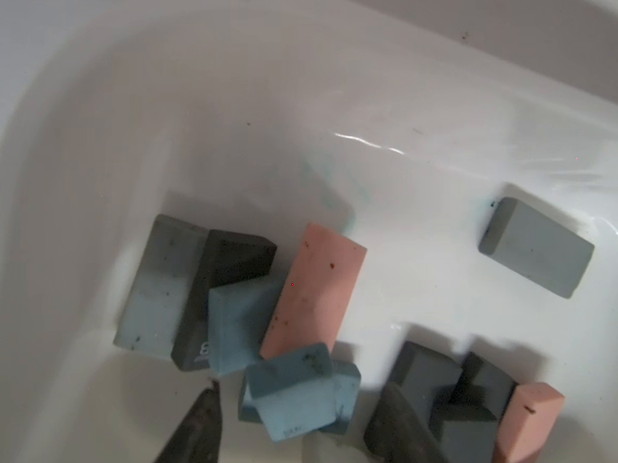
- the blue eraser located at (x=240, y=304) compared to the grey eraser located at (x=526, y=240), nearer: blue eraser
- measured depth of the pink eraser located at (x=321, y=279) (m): 0.12
